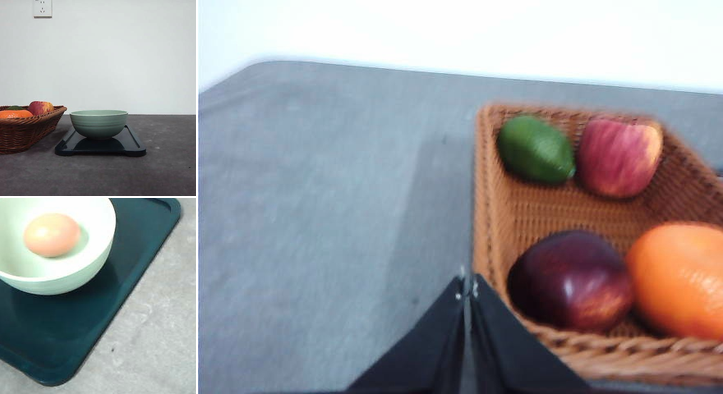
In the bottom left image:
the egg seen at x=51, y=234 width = 5.8 centimeters
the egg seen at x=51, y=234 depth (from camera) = 32.9 centimeters
